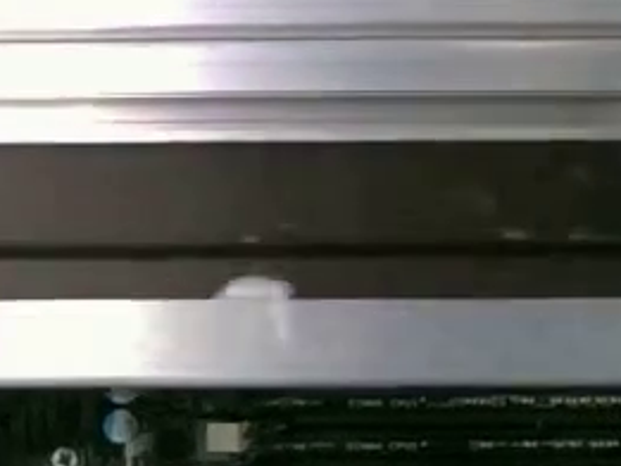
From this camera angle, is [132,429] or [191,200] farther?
[132,429]

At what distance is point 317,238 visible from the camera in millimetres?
71

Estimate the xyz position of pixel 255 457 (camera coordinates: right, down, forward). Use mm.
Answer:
(-12, 51, 215)

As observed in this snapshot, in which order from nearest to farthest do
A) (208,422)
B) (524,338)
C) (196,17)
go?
(524,338), (208,422), (196,17)

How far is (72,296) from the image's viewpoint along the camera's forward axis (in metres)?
0.074

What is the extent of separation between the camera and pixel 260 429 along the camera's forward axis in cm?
21.3

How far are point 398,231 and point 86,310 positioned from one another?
24 mm

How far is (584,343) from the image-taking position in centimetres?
6.9

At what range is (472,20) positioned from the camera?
24.9 centimetres

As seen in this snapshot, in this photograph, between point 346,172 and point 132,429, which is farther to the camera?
point 132,429

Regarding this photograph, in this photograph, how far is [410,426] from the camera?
0.215 m

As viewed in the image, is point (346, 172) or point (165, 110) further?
point (165, 110)

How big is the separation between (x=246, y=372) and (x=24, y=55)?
0.688 feet

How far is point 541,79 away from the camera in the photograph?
24.8cm

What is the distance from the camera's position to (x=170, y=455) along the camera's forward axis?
0.224m

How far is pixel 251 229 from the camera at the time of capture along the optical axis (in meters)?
0.071

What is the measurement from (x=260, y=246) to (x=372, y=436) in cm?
15.3

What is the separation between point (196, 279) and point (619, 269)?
0.032 m

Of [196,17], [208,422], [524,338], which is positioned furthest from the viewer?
[196,17]

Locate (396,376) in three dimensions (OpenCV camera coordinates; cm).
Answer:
(0.7, 1.1, 7.1)

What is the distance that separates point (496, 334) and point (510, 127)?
18.8 centimetres

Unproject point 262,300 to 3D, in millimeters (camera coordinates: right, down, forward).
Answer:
(-3, 5, 72)
